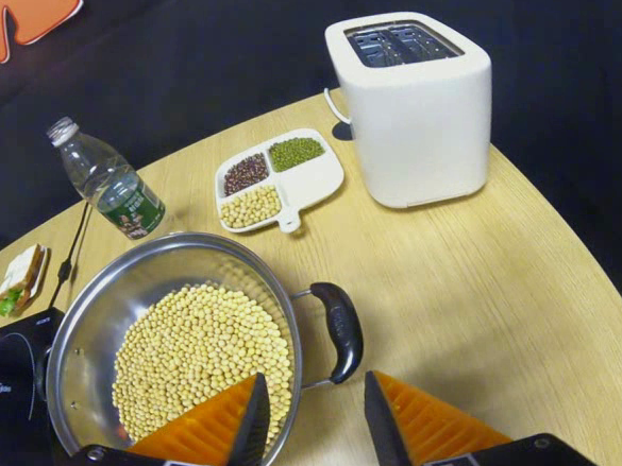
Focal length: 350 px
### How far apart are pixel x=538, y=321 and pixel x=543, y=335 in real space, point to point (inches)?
0.6 inches

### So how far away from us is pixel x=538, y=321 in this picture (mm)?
220 millimeters

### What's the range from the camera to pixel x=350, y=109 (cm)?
26.8 centimeters

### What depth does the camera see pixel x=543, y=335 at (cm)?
21.0 centimeters

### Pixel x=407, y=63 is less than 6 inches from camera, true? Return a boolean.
False

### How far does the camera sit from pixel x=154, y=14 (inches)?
16.2 inches

